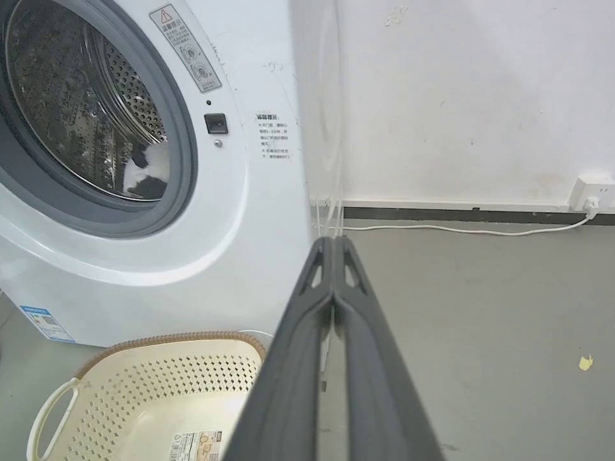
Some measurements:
### How far does the surface at (66, 241) sit from the surface at (225, 24)?
439 millimetres.

### How much farther than the surface at (225, 24) is the surface at (558, 175) from the camera?
539 millimetres.

### How far is the surface at (66, 241) from me, looking through this camera?
508 millimetres.

